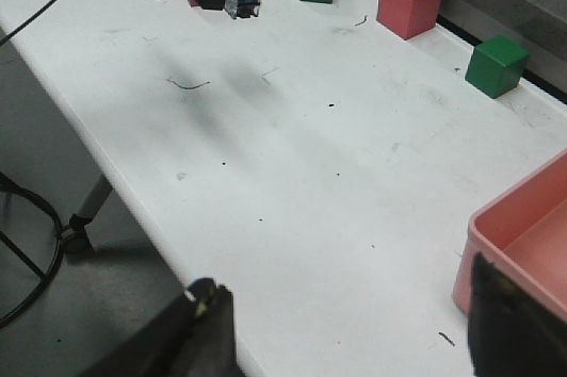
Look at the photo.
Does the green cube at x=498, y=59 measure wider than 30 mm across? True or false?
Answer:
True.
